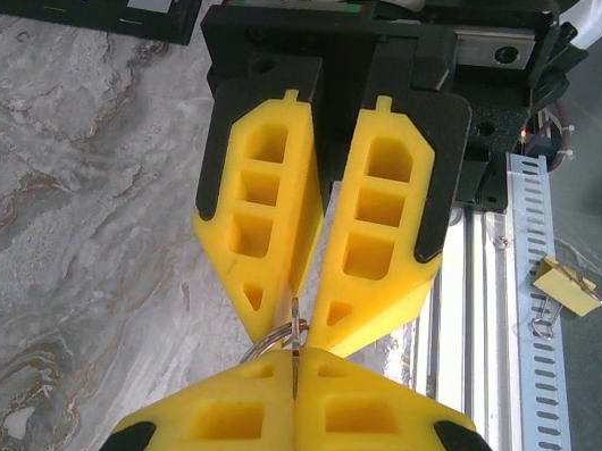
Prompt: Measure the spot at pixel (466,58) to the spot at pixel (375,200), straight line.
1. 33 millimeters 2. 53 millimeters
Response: 2. 53 millimeters

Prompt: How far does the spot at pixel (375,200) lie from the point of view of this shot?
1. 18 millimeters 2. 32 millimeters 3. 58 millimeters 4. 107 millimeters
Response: 4. 107 millimeters

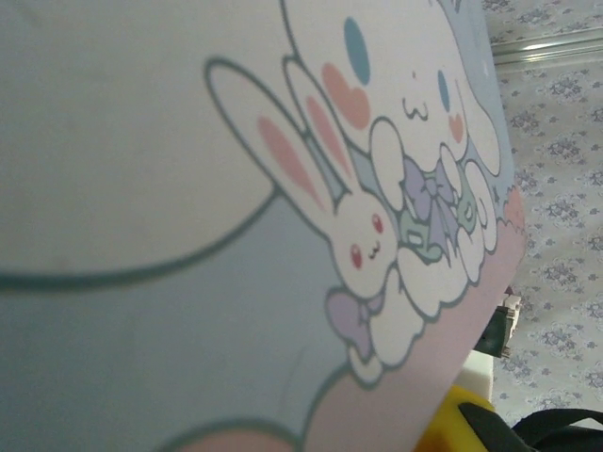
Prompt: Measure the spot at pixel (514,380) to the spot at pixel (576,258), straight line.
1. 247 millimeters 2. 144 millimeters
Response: 1. 247 millimeters

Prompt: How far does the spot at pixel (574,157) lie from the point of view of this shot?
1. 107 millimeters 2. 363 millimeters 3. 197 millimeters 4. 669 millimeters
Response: 4. 669 millimeters

